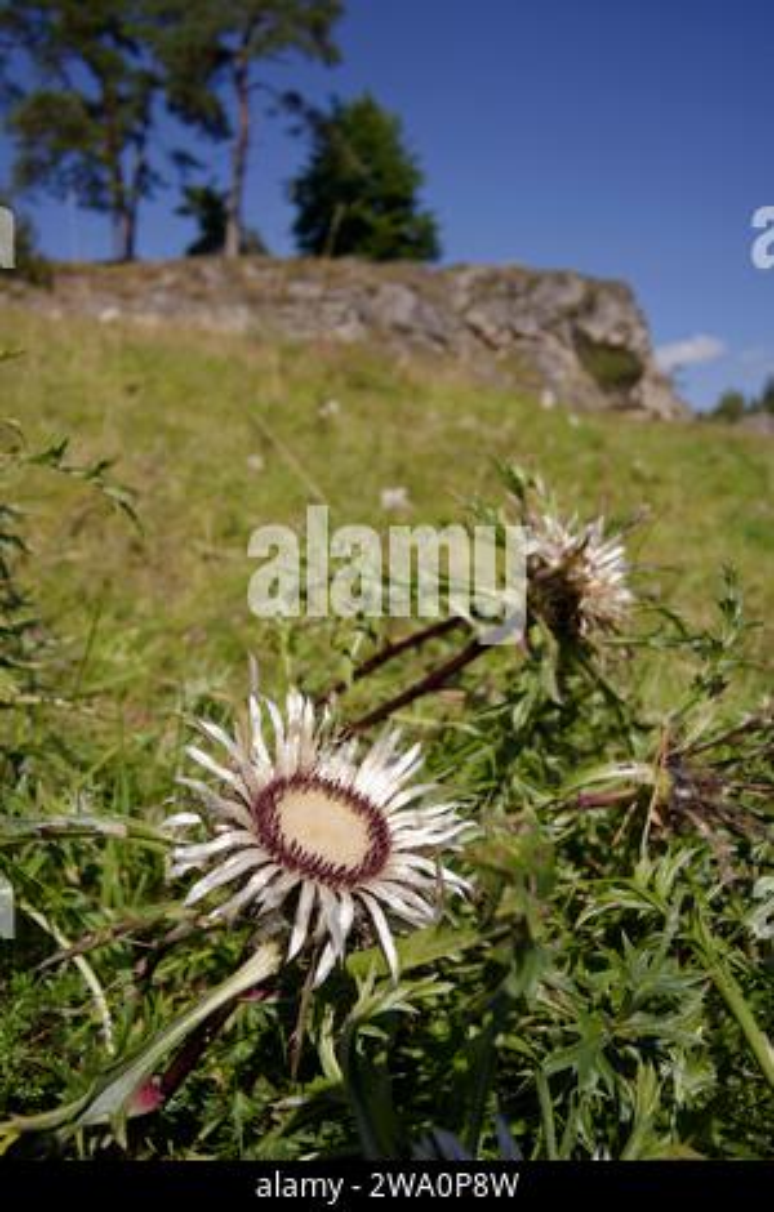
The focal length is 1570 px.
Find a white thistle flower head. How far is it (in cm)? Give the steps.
Location: (318, 831)
Endpoints: (181, 780), (465, 890)
Size in pixels = sqrt((465 - 181)^2 + (890 - 780)^2) = 305 px
Actual size ≈ 8.1 cm
Distance = focal length * actual size / size in pixels = 1570 * 8.1 / 305 = 41.7 cm
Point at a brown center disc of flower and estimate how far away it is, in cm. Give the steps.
Location: (321, 831)
Endpoints: (256, 803), (385, 860)
Size in pixels = sqrt((385 - 256)^2 + (860 - 803)^2) = 141 px
Actual size ≈ 3.8 cm
Distance = focal length * actual size / size in pixels = 1570 * 3.8 / 141 = 42.3 cm
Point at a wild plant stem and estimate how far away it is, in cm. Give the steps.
Location: (421, 687)
Endpoints: (347, 733), (486, 645)
Size in pixels = sqrt((486 - 347)^2 + (733 - 645)^2) = 165 px
Actual size ≈ 5.8 cm
Distance = focal length * actual size / size in pixels = 1570 * 5.8 / 165 = 55.2 cm
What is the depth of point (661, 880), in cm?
44.8
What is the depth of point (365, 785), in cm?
44.3
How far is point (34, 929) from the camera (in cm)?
48.6
